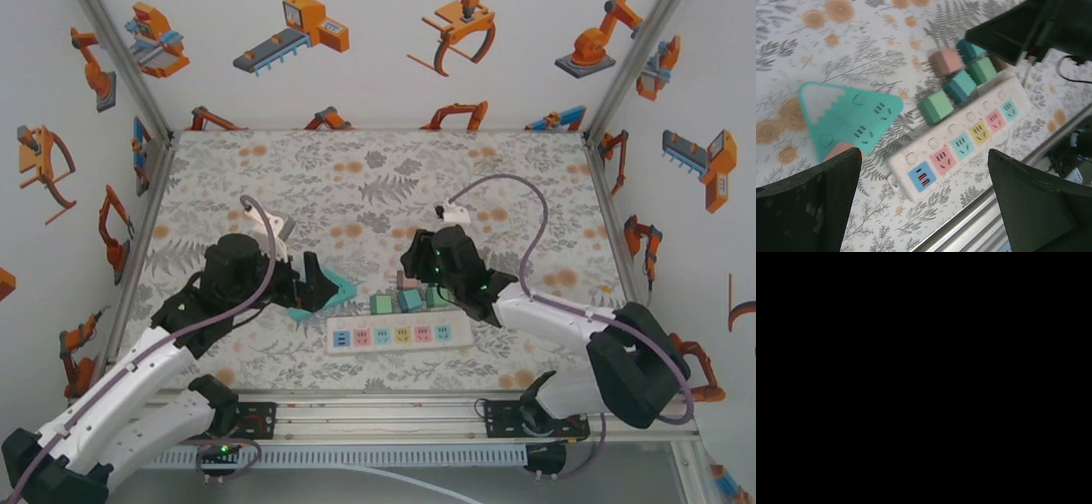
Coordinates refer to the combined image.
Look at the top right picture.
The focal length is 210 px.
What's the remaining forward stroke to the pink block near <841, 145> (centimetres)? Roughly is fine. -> 6 cm
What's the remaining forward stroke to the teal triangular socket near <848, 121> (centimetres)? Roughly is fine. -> 9 cm
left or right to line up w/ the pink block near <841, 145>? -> Left
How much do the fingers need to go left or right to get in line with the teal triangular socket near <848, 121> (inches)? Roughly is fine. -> Left: 4 in
